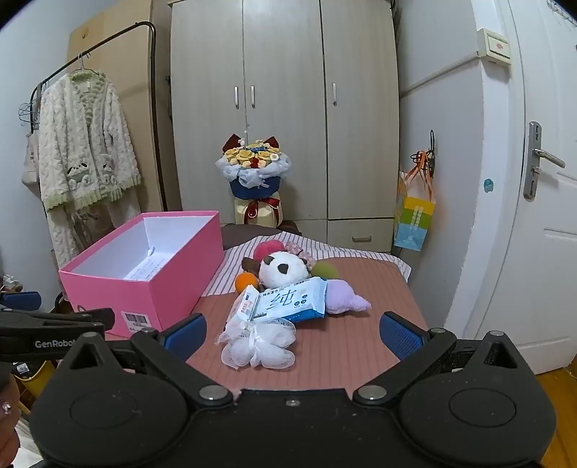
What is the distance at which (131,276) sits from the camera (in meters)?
0.509

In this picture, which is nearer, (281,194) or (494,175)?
(494,175)

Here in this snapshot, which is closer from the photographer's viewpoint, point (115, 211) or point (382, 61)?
point (382, 61)

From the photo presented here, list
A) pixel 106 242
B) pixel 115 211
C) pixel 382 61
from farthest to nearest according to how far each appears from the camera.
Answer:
pixel 115 211
pixel 382 61
pixel 106 242

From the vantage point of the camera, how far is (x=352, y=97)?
1027 mm

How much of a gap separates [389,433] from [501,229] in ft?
2.598

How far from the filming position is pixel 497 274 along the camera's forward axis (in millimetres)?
639

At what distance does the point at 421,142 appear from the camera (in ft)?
3.044

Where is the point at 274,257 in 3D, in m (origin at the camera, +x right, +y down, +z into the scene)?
(-0.028, 0.004, 0.447)

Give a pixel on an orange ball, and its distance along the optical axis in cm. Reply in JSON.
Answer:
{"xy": [246, 282], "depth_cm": 44.5}

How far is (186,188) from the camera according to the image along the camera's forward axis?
3.914ft

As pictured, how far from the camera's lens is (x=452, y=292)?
0.714 metres

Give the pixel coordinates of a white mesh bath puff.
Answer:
(257, 345)

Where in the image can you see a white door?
(534,180)

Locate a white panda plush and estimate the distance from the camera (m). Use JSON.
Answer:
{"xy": [283, 268], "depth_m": 0.430}

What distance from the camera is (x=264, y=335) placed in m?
0.310

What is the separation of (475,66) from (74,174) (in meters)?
1.462

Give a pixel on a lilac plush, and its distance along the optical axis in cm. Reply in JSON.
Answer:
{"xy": [346, 298], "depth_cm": 38.8}

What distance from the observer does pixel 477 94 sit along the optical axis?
0.480 meters

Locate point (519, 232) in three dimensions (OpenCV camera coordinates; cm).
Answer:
(66.4, -6.5, 57.2)

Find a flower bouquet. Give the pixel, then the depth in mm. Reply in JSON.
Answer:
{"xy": [254, 172], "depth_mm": 902}

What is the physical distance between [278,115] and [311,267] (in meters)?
0.849

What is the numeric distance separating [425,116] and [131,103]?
1410mm
